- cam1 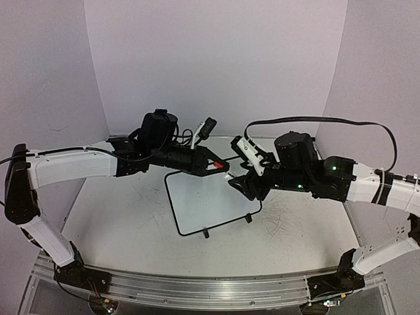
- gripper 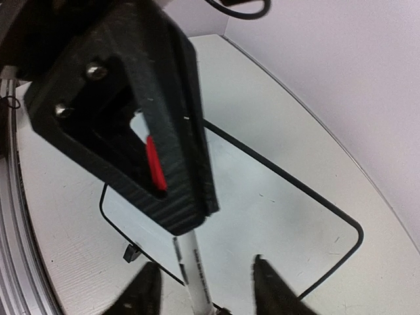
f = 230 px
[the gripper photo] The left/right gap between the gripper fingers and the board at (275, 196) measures 6.6 centimeters to the right.
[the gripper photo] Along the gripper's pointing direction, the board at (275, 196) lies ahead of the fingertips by 11.0 centimeters.
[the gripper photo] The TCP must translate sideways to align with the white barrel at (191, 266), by 0.8 centimeters to the left.
